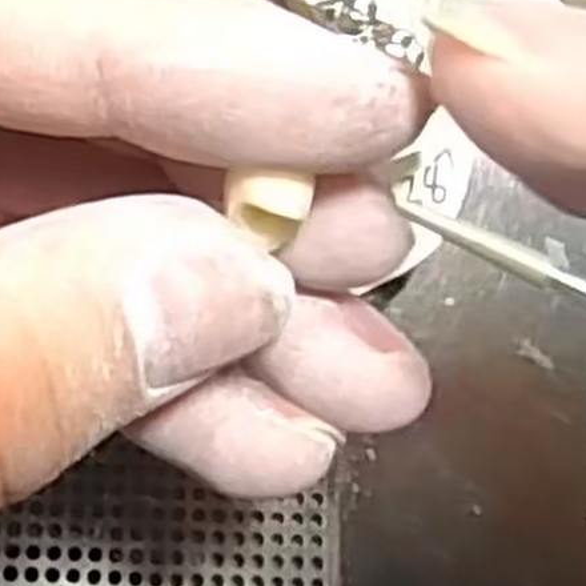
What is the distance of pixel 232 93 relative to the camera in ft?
0.284

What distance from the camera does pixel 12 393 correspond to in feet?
0.279

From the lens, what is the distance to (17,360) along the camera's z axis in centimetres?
8.5

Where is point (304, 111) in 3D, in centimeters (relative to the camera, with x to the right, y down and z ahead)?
(0.1, -1.5, 8.7)

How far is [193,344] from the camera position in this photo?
0.096m

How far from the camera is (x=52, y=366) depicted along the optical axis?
0.087 m

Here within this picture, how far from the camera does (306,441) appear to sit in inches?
4.23

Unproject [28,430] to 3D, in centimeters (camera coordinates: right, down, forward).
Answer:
(-2.1, 1.1, 8.7)

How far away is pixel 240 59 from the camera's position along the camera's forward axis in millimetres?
86

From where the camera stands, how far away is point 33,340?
86 millimetres

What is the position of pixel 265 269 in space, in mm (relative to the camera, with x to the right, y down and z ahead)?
(-3, -2, 96)

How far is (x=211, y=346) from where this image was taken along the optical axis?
98 mm
